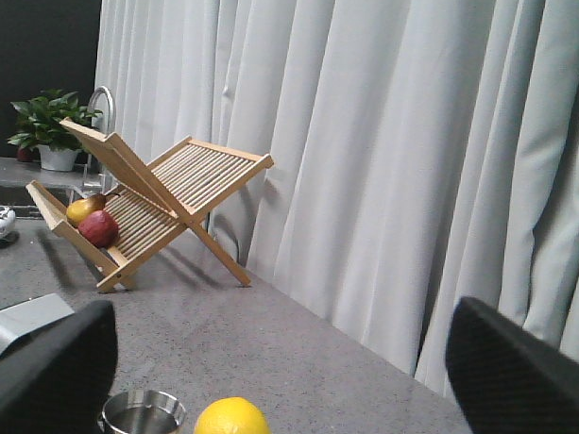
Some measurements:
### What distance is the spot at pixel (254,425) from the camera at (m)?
0.383

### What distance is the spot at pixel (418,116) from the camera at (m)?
0.683

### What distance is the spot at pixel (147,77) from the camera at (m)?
1.601

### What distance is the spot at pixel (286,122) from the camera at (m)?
0.951

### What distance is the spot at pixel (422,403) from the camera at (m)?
0.619

